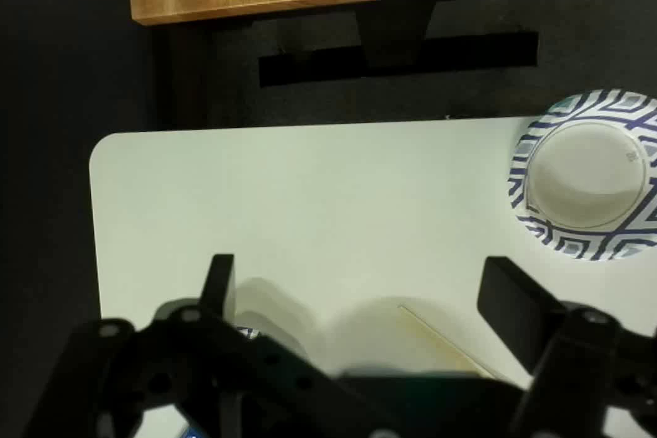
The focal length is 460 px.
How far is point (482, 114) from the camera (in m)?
1.032
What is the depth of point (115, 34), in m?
0.788
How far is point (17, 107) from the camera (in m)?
0.857
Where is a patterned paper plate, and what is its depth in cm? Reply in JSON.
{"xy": [585, 181], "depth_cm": 43.3}
